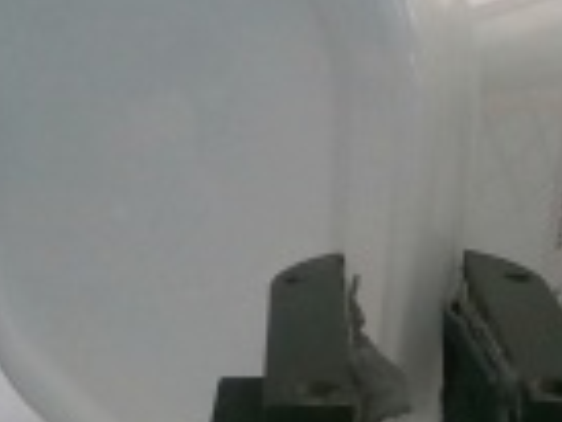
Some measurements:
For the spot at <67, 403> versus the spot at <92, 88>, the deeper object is the spot at <67, 403>.
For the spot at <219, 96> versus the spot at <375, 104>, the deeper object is the spot at <219, 96>.
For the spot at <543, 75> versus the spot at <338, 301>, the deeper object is the spot at <543, 75>.
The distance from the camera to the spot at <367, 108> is 10.3 centimeters.
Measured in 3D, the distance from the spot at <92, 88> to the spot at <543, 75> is 8.8 centimeters.
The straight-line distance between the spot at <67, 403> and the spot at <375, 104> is 12.9 centimeters.
